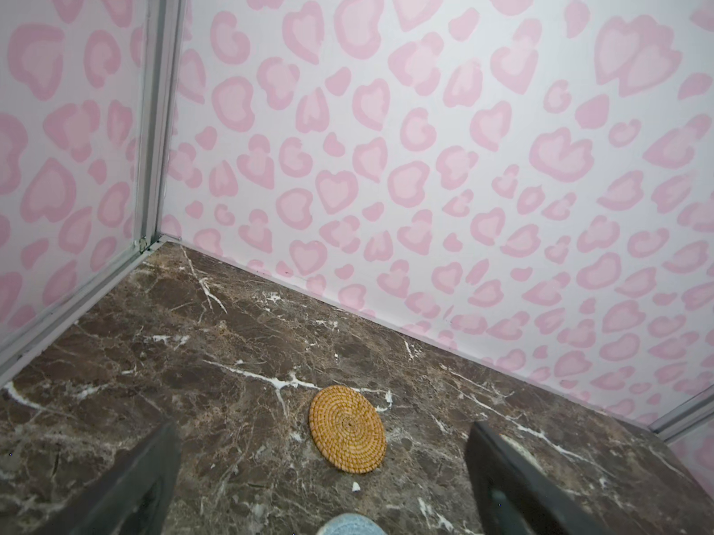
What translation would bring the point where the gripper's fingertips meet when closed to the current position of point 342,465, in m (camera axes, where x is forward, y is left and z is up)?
(0.251, 0.006, -0.162)

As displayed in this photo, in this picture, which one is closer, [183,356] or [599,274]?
[183,356]

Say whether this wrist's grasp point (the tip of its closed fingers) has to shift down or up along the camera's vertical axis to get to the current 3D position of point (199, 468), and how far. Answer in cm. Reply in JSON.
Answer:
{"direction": "down", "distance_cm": 13.4}

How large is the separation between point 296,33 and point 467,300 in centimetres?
52.1

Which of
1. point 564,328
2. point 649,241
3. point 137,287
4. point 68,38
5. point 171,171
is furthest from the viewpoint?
point 564,328

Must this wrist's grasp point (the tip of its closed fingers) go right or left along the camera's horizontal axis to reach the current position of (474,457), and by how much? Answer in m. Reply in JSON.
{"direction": "right", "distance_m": 0.047}

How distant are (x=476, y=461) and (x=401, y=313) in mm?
548

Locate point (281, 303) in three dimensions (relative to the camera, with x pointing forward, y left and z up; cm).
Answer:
(51.3, 13.4, -5.9)

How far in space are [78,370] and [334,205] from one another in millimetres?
405

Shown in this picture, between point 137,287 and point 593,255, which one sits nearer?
point 137,287

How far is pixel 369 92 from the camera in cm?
44.9

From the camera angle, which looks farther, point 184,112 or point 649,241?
point 649,241

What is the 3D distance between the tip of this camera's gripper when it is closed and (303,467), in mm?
283

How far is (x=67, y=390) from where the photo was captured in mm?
267

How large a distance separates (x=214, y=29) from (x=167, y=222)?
31.0cm

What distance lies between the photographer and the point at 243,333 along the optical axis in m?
0.425

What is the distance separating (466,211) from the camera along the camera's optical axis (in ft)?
1.777

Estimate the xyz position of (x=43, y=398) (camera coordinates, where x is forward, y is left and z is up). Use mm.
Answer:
(252, 302, -118)

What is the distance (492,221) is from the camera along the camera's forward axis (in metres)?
0.552

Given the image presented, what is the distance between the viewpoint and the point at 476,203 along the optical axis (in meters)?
0.536

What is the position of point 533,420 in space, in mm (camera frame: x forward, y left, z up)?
(584, -311, -258)

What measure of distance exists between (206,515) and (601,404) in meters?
0.864

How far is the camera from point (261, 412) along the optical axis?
349 millimetres

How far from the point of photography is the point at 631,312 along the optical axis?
0.648 meters

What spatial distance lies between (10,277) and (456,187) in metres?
0.610

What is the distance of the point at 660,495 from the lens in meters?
0.585

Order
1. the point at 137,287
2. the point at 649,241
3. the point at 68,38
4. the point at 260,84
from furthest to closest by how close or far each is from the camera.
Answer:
1. the point at 649,241
2. the point at 260,84
3. the point at 137,287
4. the point at 68,38
